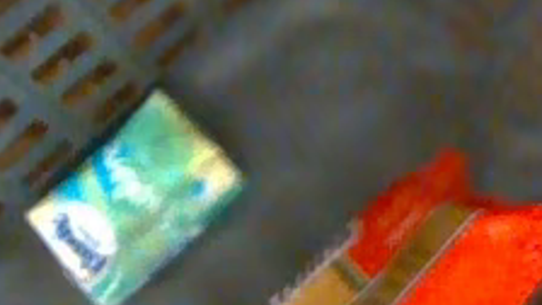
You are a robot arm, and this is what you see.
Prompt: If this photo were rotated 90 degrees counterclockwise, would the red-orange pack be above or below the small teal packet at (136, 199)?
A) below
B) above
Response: B

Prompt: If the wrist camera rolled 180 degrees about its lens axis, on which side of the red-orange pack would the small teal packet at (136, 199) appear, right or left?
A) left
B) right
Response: B

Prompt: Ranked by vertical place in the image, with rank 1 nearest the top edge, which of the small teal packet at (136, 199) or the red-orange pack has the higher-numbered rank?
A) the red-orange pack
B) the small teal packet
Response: A

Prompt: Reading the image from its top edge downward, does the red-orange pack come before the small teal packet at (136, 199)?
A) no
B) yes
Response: A

